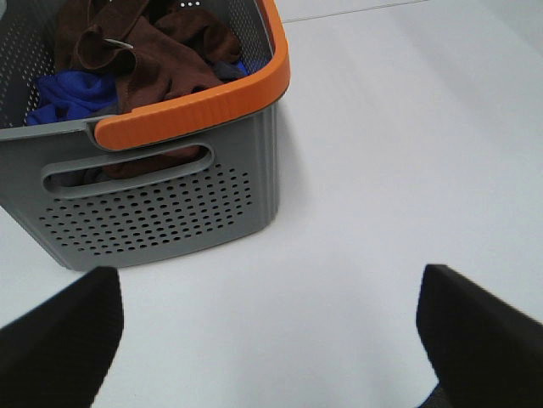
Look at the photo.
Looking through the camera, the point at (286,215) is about forty-five centimetres away.
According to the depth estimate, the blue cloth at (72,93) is forty-six centimetres from the camera.
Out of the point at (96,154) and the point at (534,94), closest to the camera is the point at (96,154).
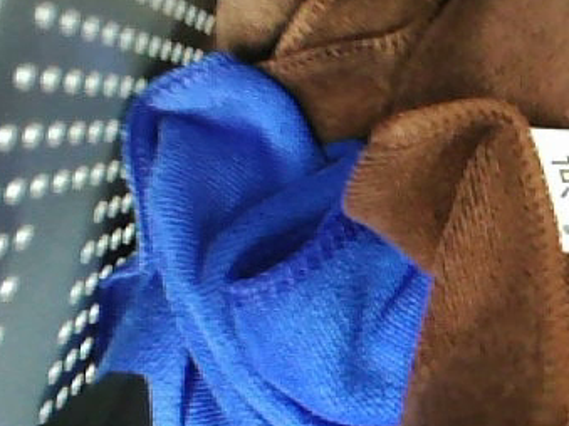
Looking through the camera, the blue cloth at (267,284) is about eighteen centimetres away.
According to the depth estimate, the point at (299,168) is twenty-one centimetres from the camera.
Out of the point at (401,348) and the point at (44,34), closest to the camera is the point at (44,34).
